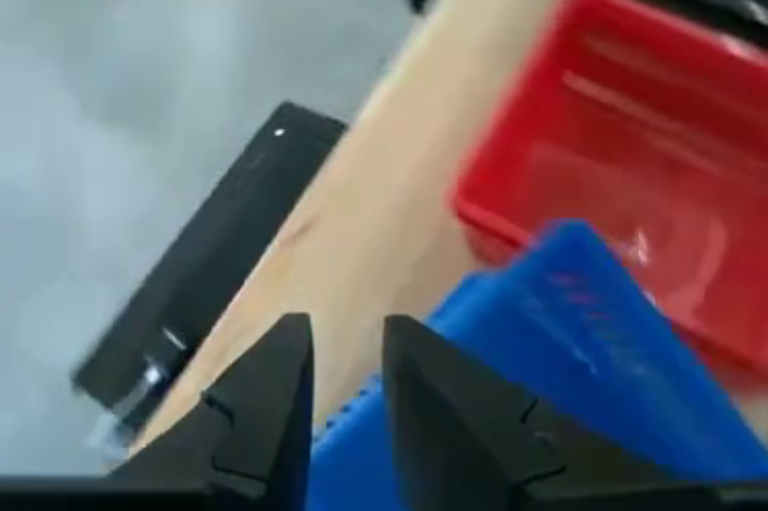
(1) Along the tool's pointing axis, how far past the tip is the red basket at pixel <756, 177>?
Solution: About 19.2 centimetres
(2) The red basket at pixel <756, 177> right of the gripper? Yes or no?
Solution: Yes
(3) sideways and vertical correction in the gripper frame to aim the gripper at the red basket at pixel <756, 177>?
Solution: 19.6 centimetres to the right, 2.3 centimetres down
